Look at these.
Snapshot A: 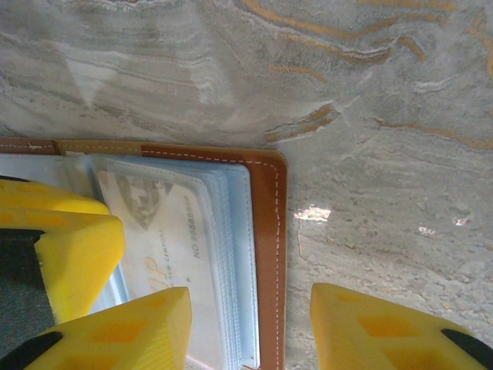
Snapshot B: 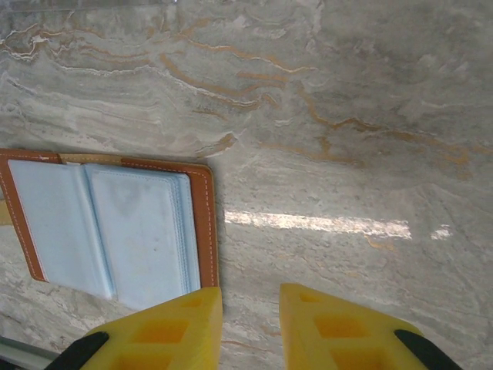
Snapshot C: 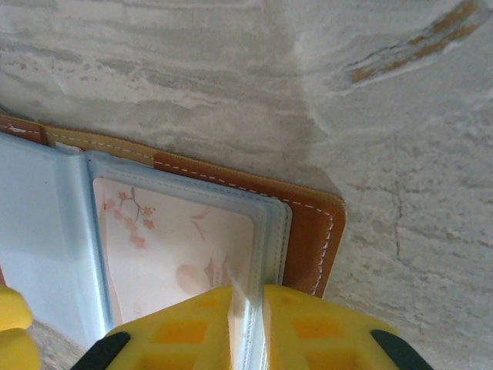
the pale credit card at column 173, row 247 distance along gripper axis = 0.7cm
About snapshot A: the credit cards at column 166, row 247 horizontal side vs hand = left
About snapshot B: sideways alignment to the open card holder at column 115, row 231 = left by 8.0cm
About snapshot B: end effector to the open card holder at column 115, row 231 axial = 8.2cm
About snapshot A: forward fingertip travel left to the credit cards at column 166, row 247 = 2.8cm
